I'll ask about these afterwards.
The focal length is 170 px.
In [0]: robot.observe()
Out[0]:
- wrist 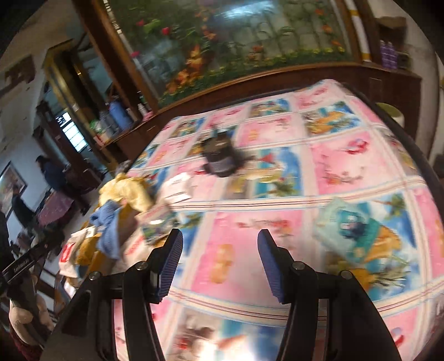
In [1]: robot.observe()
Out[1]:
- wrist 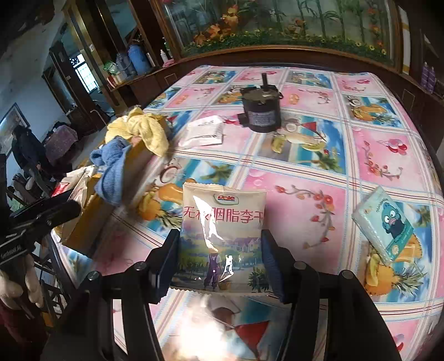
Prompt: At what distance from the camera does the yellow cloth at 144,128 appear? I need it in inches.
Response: 9.8

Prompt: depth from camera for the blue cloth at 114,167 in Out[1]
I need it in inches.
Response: 8.6

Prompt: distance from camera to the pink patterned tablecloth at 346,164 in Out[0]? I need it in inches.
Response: 8.2

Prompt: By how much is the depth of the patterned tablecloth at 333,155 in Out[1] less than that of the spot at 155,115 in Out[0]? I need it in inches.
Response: 47.4

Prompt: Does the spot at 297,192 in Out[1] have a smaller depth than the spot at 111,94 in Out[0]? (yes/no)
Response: yes

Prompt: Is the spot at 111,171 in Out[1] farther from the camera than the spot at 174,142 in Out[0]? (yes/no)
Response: no

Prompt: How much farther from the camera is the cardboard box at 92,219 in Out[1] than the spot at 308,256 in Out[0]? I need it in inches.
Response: 1.7

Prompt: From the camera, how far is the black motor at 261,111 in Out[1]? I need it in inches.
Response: 8.7

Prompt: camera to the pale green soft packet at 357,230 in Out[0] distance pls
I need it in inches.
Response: 5.1

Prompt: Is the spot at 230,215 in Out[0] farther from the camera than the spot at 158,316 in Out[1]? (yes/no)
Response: yes

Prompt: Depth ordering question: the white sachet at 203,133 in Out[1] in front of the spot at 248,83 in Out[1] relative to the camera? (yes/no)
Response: yes

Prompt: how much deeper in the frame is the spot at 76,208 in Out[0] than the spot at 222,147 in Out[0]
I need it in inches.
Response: 98.6

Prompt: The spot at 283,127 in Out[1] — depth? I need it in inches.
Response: 9.9

